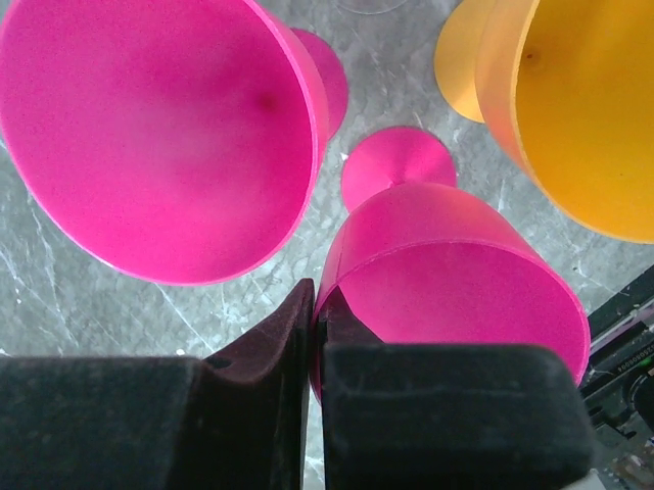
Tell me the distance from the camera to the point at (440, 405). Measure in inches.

1.2 inches

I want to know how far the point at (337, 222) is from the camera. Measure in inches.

11.0 inches

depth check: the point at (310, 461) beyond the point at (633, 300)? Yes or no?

Yes

